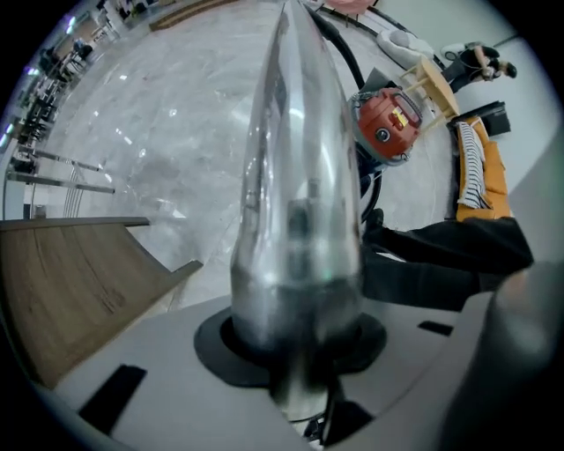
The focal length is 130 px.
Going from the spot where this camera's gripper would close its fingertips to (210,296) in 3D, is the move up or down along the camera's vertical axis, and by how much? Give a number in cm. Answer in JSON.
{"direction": "down", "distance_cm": 33.1}

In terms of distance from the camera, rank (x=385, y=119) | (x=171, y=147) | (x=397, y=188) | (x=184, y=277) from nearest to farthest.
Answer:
(x=385, y=119)
(x=184, y=277)
(x=171, y=147)
(x=397, y=188)

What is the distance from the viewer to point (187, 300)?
1.973 feet

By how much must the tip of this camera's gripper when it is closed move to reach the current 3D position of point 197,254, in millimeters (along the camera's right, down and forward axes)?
(-459, 95, 503)

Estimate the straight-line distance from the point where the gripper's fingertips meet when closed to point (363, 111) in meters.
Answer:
0.526

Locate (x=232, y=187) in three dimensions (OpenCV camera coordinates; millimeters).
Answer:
(-259, -190, 619)

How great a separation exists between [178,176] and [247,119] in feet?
1.593

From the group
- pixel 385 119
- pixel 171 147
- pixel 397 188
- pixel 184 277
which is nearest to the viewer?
pixel 385 119

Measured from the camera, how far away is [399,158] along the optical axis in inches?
13.98

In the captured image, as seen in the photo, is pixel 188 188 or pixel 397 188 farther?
pixel 397 188

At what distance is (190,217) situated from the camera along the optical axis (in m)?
0.600

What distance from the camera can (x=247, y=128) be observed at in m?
0.609

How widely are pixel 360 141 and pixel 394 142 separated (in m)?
0.108

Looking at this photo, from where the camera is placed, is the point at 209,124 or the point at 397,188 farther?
the point at 397,188

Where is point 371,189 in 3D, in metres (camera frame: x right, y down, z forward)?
(0.522, -0.217, 0.710)

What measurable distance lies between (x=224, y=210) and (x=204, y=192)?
0.144 metres

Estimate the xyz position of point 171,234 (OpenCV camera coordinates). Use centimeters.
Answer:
(-60.8, 4.9, 58.9)

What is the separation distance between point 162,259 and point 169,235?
0.153 meters

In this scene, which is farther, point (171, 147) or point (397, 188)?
point (397, 188)

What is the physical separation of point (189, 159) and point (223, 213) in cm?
36.3

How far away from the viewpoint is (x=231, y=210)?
624 millimetres

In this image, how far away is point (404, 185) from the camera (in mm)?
748

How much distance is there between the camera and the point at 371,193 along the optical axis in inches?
27.74

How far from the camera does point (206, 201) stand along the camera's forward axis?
0.607 m

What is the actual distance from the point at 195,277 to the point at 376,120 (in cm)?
101.6

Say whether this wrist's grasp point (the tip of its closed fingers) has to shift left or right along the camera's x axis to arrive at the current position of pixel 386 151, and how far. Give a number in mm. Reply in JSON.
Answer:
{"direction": "right", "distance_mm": 320}

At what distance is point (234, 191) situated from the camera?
62.2 centimetres
